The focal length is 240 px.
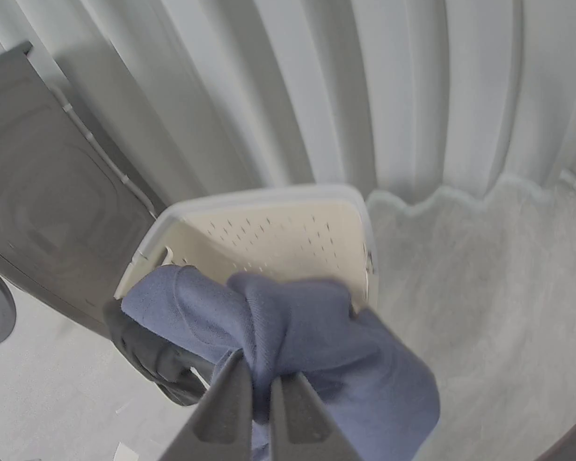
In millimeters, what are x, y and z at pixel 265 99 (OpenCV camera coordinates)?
(-47, -306, 524)

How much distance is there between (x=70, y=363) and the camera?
0.678m

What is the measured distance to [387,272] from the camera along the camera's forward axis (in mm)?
624

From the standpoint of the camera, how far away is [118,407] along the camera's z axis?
0.536m

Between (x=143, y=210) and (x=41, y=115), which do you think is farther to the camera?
(x=143, y=210)

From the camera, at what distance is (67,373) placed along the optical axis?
25.56 inches

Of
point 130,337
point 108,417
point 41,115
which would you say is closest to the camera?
point 130,337

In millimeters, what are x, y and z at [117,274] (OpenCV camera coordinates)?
(-455, 125, 558)

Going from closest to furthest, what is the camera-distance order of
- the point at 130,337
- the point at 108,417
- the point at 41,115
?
1. the point at 130,337
2. the point at 41,115
3. the point at 108,417

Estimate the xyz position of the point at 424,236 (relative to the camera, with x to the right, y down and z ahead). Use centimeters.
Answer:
(38.8, 1.8, 65.6)

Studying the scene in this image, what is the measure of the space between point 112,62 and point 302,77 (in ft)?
1.760

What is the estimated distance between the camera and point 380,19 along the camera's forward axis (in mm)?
374

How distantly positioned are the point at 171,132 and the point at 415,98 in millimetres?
600

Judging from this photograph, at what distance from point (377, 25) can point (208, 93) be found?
0.447m

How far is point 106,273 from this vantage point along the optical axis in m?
0.525

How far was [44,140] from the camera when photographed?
36.4 cm

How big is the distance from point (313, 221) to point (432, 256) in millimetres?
410

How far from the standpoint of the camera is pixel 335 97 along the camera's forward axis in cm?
48.2

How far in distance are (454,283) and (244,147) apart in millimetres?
672

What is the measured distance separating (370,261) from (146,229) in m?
0.657

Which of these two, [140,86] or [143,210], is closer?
[140,86]

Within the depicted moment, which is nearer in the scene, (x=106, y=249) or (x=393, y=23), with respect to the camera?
(x=393, y=23)

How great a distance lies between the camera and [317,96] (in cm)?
49.9
